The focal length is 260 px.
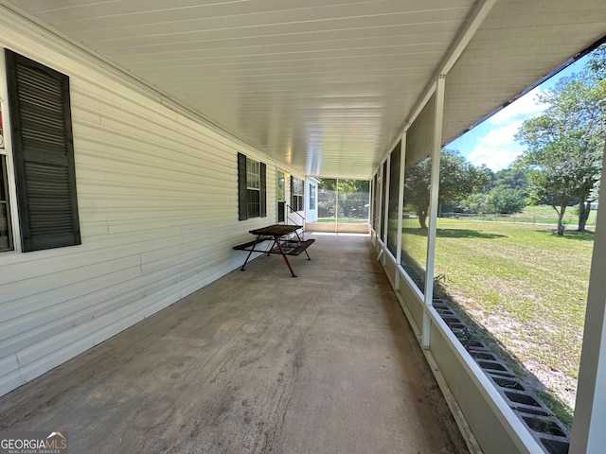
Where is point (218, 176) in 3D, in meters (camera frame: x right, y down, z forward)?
(-1.53, -0.92, 4.76)

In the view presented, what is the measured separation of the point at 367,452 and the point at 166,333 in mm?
2219

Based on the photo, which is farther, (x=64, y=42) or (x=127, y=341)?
(x=127, y=341)

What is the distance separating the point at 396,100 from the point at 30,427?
413cm

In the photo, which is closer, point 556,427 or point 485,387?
point 556,427

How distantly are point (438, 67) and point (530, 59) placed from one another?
2.10ft

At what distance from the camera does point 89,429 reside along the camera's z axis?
1561 mm

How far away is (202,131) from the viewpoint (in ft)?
13.8

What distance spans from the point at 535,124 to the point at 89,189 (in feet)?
11.0

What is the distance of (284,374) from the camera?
2.11 metres

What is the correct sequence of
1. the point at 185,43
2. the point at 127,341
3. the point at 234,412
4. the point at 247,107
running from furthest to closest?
the point at 247,107 → the point at 127,341 → the point at 185,43 → the point at 234,412

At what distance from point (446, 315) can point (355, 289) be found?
204 cm

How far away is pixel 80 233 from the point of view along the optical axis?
7.71ft

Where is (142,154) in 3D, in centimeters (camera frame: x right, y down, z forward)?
(-187, -85, 307)

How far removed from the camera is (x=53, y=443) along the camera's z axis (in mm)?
1498

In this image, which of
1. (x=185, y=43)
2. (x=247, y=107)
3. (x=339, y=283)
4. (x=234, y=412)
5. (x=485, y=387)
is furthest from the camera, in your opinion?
(x=339, y=283)

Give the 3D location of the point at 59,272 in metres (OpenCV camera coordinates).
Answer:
(-2.04, 0.38, 2.20)

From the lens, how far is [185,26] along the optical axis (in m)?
1.88

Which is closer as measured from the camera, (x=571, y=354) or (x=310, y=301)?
(x=571, y=354)

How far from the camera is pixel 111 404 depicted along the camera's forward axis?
1.76 m

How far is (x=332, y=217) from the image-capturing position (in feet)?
43.8

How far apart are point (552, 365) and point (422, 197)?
1.93 m

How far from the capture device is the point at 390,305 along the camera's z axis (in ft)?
11.9
